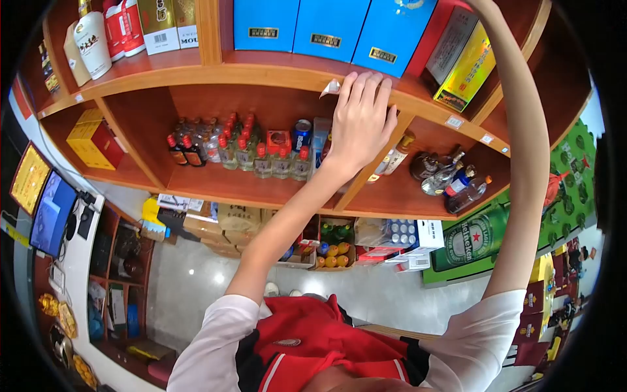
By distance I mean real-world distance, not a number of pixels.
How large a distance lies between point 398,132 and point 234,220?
75.3 centimetres

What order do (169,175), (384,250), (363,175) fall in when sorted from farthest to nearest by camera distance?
(384,250) → (169,175) → (363,175)

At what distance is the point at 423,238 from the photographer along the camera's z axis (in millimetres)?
1074

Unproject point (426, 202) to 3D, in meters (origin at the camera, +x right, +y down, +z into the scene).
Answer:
(0.553, 0.082, 0.780)

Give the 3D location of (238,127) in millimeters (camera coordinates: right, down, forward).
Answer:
(-237, -208, 681)

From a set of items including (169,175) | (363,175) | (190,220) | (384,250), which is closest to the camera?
(363,175)

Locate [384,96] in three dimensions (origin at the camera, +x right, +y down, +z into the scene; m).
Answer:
(0.116, -0.125, 0.251)

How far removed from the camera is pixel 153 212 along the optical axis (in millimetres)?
1222

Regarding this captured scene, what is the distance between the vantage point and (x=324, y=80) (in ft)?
0.873

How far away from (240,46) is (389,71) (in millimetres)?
259

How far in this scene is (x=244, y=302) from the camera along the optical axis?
0.847ft

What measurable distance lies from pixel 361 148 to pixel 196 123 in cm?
61.8

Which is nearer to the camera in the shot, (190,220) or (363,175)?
(363,175)

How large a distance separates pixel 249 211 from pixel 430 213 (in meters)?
0.836

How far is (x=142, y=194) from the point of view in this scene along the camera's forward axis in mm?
1953

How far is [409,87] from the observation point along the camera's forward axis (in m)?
0.288

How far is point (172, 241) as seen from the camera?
140.3 cm

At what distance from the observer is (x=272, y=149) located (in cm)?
66.1

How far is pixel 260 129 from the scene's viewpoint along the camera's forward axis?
0.705m

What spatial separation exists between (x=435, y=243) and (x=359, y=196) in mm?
785

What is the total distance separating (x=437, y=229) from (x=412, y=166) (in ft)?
2.161
